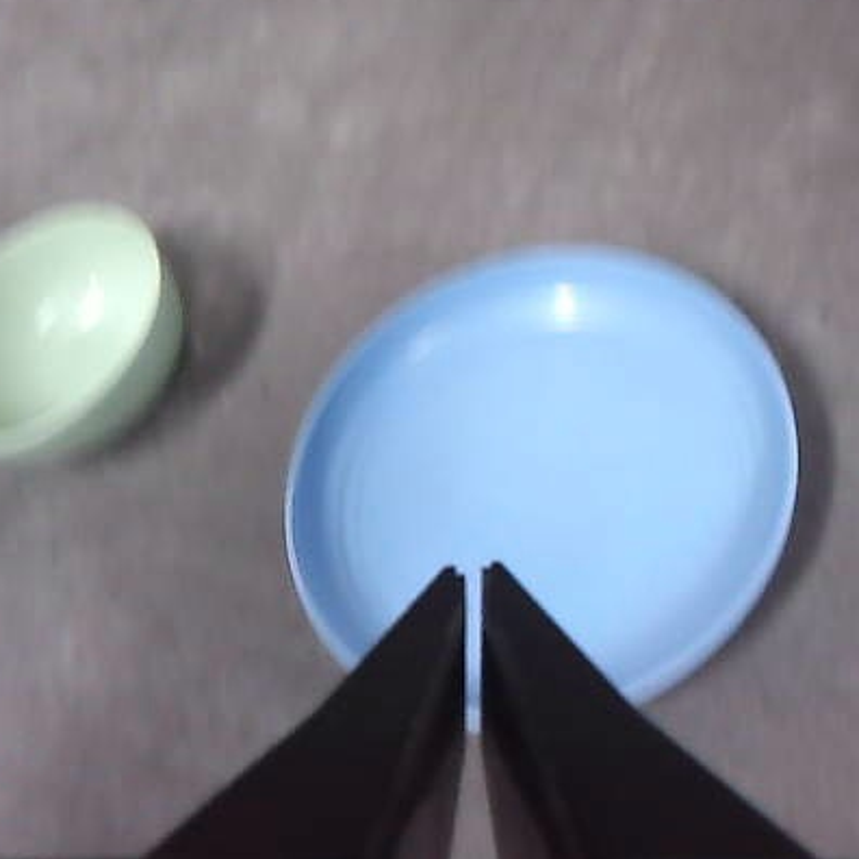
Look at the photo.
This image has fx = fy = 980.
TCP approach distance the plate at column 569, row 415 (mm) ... 260
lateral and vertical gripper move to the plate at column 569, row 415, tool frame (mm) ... right: 41, down: 92
